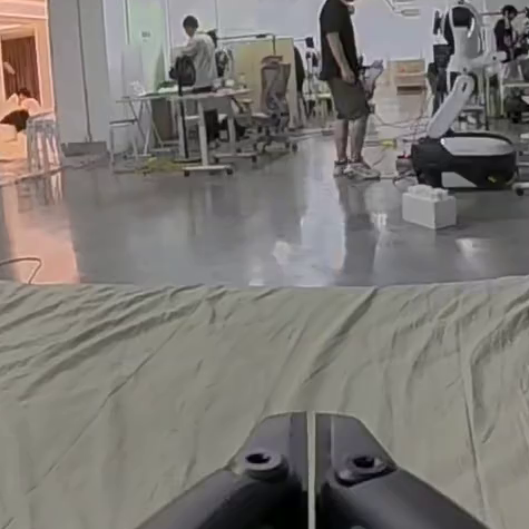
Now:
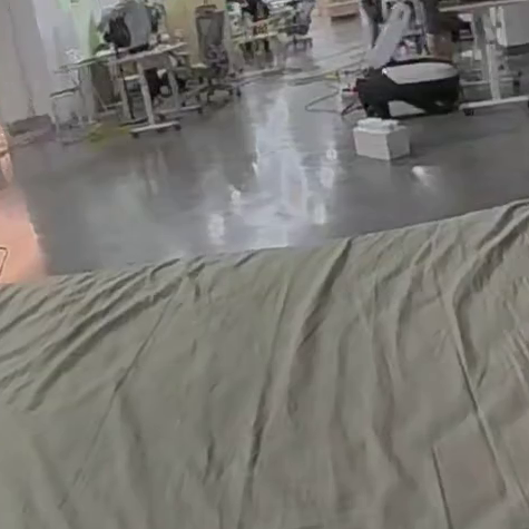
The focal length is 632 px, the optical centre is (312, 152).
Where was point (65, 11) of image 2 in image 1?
[135, 44]
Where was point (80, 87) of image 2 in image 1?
[140, 119]
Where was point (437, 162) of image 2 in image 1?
[482, 235]
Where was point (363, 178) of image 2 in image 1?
[406, 243]
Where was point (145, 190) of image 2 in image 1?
[189, 227]
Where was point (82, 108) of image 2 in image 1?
[139, 140]
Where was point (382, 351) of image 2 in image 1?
[389, 396]
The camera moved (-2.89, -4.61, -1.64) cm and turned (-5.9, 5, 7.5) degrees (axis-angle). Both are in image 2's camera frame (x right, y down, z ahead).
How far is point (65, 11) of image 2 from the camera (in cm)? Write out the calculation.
In image 1: (135, 44)
Lens distortion: too large to triangulate
Depth ≈ 617.5 cm
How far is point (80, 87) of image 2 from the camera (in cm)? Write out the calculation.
In image 1: (140, 119)
Lens distortion: too large to triangulate
Depth ≈ 605.4 cm
